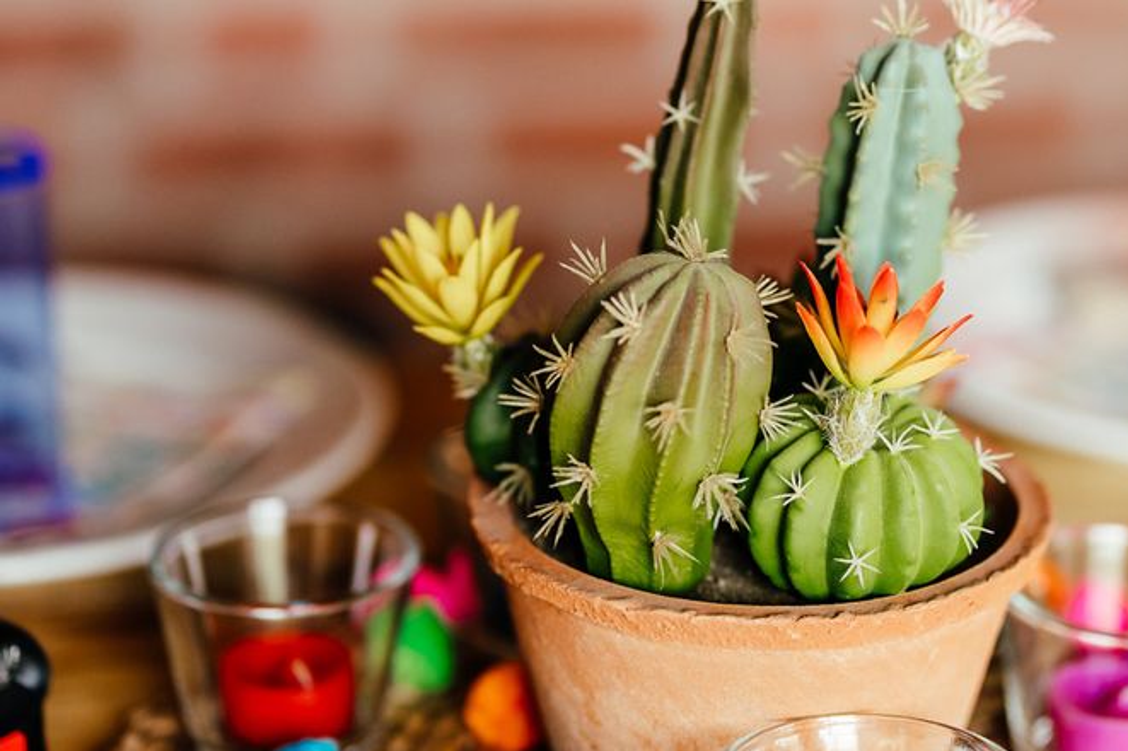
How wide is the red tealight candle at 287,688 where the fingers would close on it in cm? No need to be exact. Return JSON.
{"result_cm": 4}
Estimate the camera's range to the red tealight candle at 287,688. Measure in cm. No need to be exact. Return JSON.
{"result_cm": 68}
Based on this photo, what's the distance between the clay plant pot at 738,661 and the red tealight candle at 287,688 in cm? No need to be exact. Return JSON.
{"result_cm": 15}
How far from the camera would you say the clay plant pot at 738,661 is in cm? No need to be exact. Return JSON.
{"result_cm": 59}
